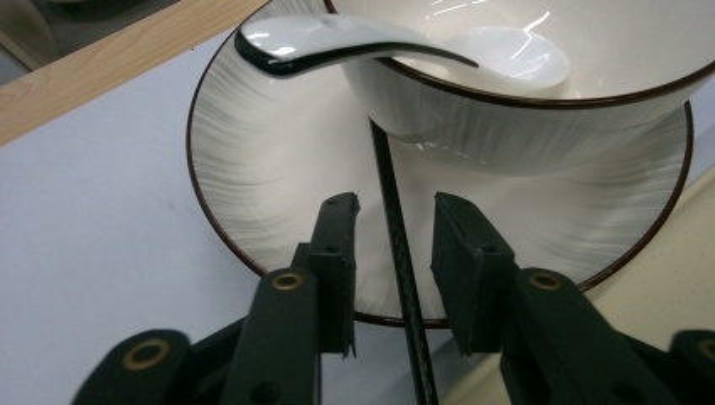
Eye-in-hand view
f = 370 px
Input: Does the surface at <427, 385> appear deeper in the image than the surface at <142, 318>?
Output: No
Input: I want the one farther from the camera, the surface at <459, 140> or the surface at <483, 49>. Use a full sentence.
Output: As for the surface at <459, 140> and the surface at <483, 49>, the farther away is the surface at <483, 49>.
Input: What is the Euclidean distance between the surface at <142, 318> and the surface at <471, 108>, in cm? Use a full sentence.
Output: The surface at <142, 318> and the surface at <471, 108> are 13.9 centimetres apart.
